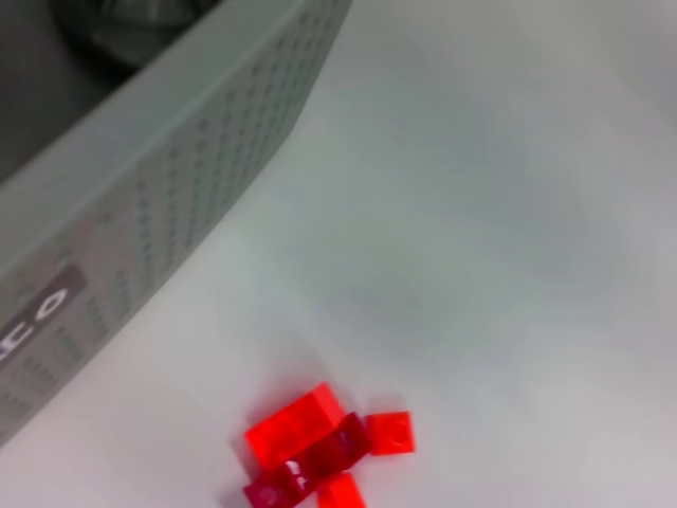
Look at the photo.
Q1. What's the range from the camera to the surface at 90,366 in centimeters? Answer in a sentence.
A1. In this image, the depth of the surface at 90,366 is roughly 23.8 centimeters.

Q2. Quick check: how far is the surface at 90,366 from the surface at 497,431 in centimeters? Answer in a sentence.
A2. In the real scene, the surface at 90,366 and the surface at 497,431 are separated by 16.4 centimeters, point to point.

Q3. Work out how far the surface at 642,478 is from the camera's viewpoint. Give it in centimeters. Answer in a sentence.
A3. The camera is separated from the surface at 642,478 by 28.2 centimeters.

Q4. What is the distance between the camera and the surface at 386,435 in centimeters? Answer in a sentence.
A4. From the lens, the surface at 386,435 is about 25.2 centimeters away.

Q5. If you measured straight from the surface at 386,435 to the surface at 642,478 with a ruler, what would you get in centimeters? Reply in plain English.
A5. Straight-line distance, the surface at 386,435 to the surface at 642,478: 12.0 centimeters.

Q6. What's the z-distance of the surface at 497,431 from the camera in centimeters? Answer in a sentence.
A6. The surface at 497,431 is at a depth of 27.1 centimeters.

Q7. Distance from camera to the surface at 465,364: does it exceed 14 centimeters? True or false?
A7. true

